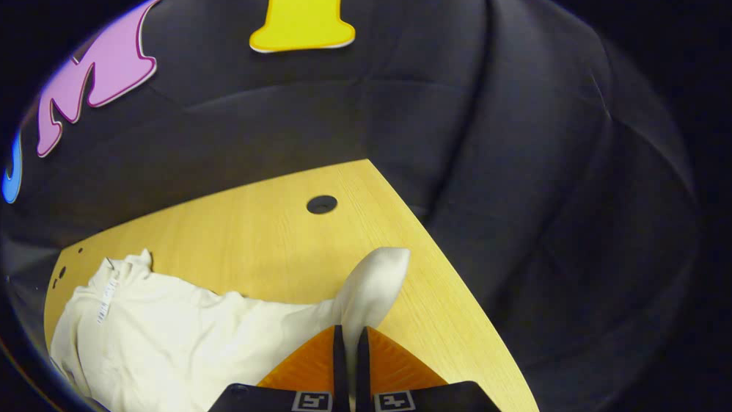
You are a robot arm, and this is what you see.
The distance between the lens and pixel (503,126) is 38.3 cm.
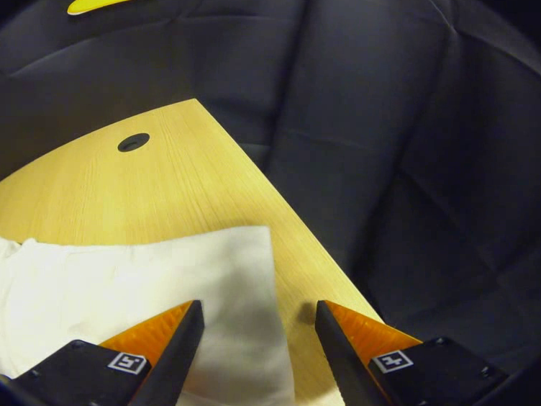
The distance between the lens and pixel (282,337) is 13.4 cm.
